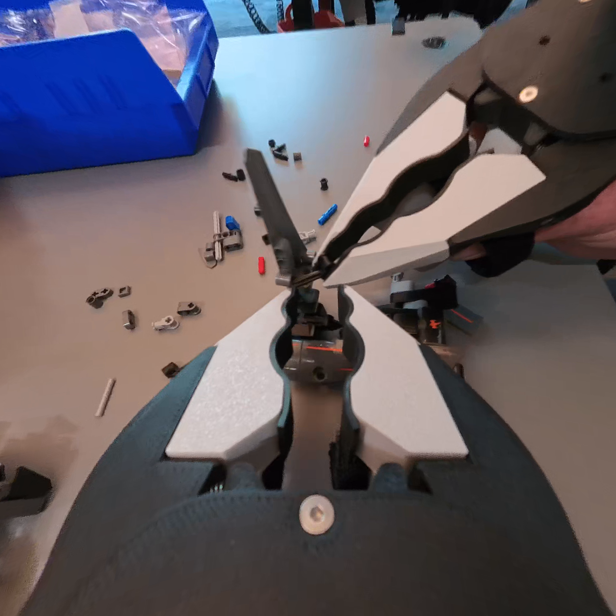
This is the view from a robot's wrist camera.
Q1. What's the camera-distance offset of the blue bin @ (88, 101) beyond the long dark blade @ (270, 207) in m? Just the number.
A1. 0.143

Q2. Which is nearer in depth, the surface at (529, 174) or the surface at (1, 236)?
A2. surface at (529, 174)

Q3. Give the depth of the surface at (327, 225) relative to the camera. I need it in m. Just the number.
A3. 0.245

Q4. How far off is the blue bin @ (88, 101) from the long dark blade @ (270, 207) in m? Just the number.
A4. 0.266

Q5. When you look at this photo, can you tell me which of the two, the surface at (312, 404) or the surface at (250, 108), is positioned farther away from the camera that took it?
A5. surface at (250, 108)

